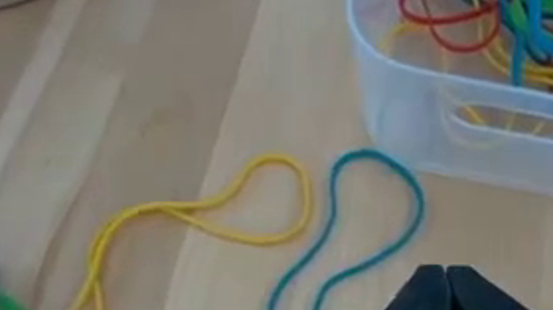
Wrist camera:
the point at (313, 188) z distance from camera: 264 mm
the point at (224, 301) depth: 247 mm
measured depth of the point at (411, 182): 261 mm
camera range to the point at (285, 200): 263 mm
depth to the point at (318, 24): 302 mm
